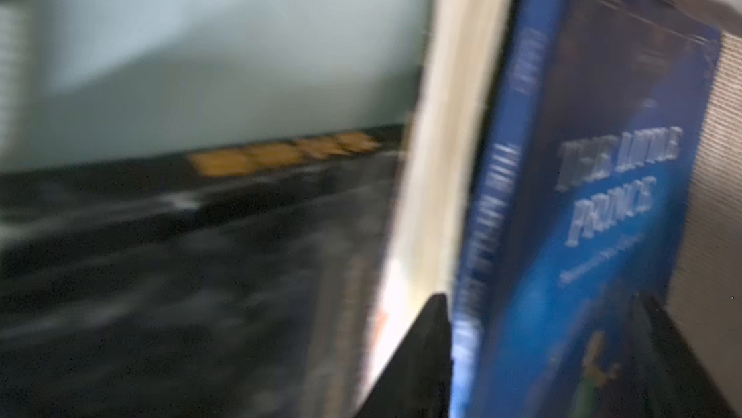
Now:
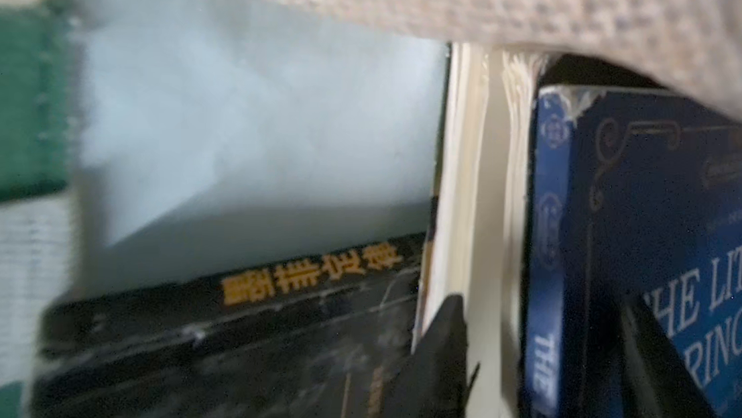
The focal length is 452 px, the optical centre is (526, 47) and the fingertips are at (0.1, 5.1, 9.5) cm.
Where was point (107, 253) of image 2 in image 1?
[53, 102]
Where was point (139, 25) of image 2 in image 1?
out of view
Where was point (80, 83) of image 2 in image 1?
out of view
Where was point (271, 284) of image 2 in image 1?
[248, 161]
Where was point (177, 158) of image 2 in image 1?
out of view
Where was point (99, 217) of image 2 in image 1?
[48, 49]
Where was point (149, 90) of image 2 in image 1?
out of view
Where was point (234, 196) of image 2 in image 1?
[202, 55]
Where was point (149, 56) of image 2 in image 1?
out of view
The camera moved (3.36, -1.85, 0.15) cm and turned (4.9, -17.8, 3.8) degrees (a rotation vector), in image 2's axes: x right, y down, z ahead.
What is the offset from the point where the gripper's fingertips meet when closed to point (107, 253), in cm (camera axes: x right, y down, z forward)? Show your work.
Match in image 1: (53, 102)
Lens distortion: small
With the camera's turn undone = (53, 102) rotated by (-4.9, 17.8, -3.8) degrees = (281, 147)
Disparity in x = 281 - 107 = 174 px
Pixels from centre = 281 - 526 = -245 px
Depth = (focal length * move right - pixels from centre * move ahead) / disparity = (452 * 3.36 - (-245) * 0.15) / 174 = (1518.72 - (-36.75)) / 174 = 1555.47 / 174 = 8.9 cm
Right of the camera ≈ -8.3 cm
Down from the camera ≈ 3.8 cm
From the fingertips = (right, down, depth) - fingertips = (-8.3, 3.8, 8.9) - (0.1, 5.1, 9.5) = (-8.4, -1.3, -0.6) cm
Would the fingertips close on that exact spot? no
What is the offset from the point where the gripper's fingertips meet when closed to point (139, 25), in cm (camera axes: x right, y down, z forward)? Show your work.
Match in image 1: out of view, so can't triangulate
Depth by eye ≈ 7.9 cm
Right of the camera = (x - centre x) * depth / focal length = (139 - 526) * 7.9 / 452 = -6.8 cm
Down from the camera = (y - centre y) * depth / focal length = (25 - 47) * 7.9 / 452 = -0.4 cm
From the fingertips = (right, down, depth) - fingertips = (-6.8, -0.4, 7.9) - (0.1, 5.1, 9.5) = (-6.9, -5.5, -1.6) cm
Would the fingertips close on that exact spot? no
